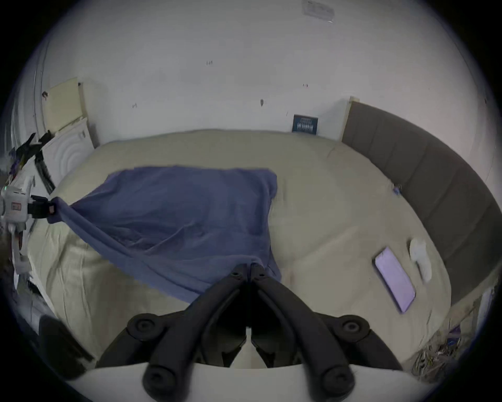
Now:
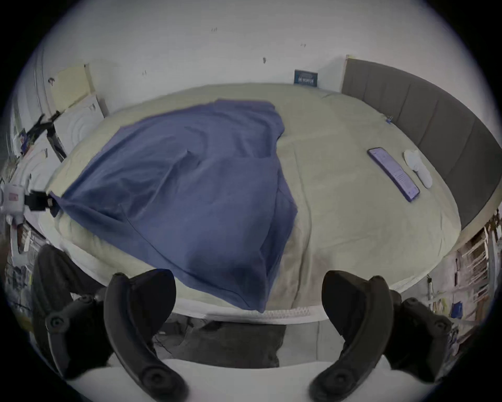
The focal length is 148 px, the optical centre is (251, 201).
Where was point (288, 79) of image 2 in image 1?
[286, 126]
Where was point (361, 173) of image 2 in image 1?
[360, 306]
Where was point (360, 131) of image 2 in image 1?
[368, 226]
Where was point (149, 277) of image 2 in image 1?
on the gripper
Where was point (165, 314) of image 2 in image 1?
on the gripper
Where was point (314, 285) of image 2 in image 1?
out of view
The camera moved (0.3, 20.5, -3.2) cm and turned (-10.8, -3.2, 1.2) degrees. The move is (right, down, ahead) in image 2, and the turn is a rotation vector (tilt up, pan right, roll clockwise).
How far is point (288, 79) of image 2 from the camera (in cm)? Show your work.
Match in image 1: (286, 126)
Lens distortion: too large to triangulate
Estimated depth ≈ 82.2 cm
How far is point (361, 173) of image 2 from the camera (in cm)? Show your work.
Match in image 1: (360, 306)
Lens distortion: too large to triangulate
Estimated depth ≈ 22.9 cm
